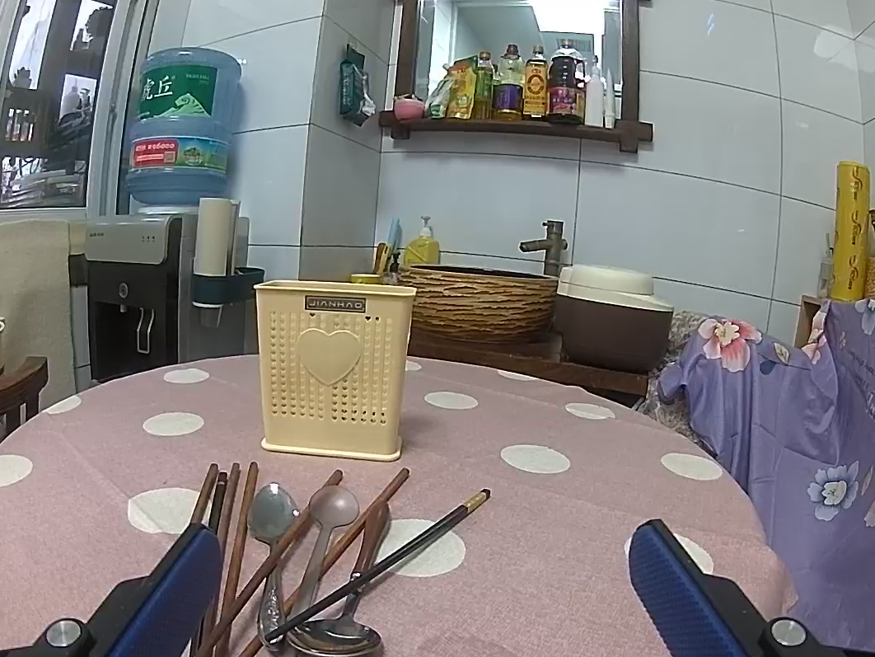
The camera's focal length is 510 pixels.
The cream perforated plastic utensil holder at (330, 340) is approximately 13.0 cm in width.
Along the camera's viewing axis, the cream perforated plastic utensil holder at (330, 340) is 43.5 cm out.
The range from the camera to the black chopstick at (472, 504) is 38.6 cm.
